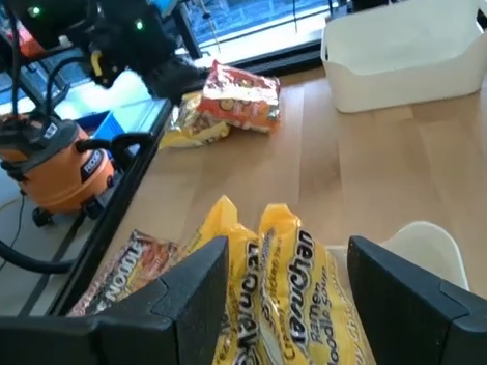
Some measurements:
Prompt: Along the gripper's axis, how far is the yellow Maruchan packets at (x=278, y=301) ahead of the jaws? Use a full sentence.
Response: For the fingertips to be even with the yellow Maruchan packets at (x=278, y=301), the arm must advance 4.9 centimeters.

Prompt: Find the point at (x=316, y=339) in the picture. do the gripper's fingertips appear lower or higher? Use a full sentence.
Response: In the picture, the gripper's fingertips appear higher than the point at (x=316, y=339).

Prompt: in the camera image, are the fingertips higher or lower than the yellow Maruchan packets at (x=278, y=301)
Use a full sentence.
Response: In the camera image, the fingertips appear higher than the yellow Maruchan packets at (x=278, y=301).

